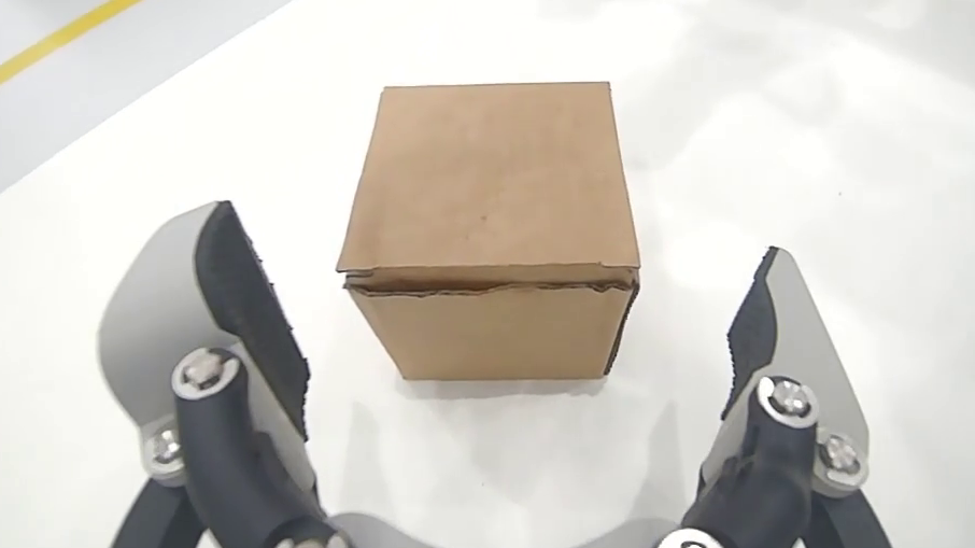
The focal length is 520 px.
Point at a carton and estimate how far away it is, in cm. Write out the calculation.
Location: (493, 227)
Edges: (345, 235), (634, 230)
Size in the image = sqrt((634 - 345)**2 + (235 - 230)**2) = 289 px
Physical size ~ 7.9 cm
Depth = focal length * physical size / size in the image = 520 * 7.9 / 289 = 14.2 cm
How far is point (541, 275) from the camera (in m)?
0.138
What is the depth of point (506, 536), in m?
0.177
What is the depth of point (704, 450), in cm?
18.9
